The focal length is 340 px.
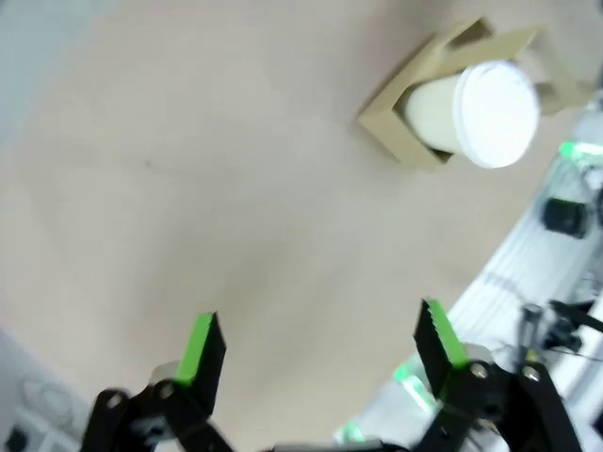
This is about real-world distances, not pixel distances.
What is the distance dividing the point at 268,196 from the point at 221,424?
0.33 metres

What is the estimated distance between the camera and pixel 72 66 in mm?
303

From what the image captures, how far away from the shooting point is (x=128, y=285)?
1.205 feet

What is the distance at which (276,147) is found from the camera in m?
0.37

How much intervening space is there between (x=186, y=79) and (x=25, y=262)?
1.000 feet

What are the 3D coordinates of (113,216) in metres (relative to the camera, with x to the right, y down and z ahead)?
(-0.214, -0.017, 0.350)

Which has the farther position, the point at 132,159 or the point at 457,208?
the point at 457,208

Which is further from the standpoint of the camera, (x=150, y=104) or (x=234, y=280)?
(x=234, y=280)

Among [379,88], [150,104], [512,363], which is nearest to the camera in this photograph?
[150,104]

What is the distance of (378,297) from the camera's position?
43.3cm

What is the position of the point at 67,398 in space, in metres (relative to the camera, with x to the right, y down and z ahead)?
(-1.165, 0.835, 1.267)

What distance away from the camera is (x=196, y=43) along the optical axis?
331mm

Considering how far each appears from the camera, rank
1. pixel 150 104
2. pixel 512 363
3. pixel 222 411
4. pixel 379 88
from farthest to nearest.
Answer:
pixel 512 363 → pixel 222 411 → pixel 379 88 → pixel 150 104

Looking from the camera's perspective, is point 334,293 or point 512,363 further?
point 512,363

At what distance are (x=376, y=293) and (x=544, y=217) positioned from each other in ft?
1.70

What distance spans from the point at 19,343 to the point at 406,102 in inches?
22.92

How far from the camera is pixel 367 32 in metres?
0.36

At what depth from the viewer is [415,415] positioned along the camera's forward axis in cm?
53.2

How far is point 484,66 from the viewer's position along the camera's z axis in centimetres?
21.5

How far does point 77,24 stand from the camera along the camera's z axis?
0.29 m

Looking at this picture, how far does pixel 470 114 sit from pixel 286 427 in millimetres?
459

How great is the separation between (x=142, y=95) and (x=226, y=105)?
0.10m

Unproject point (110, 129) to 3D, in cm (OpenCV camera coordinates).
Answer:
(-21.4, -11.4, 33.1)
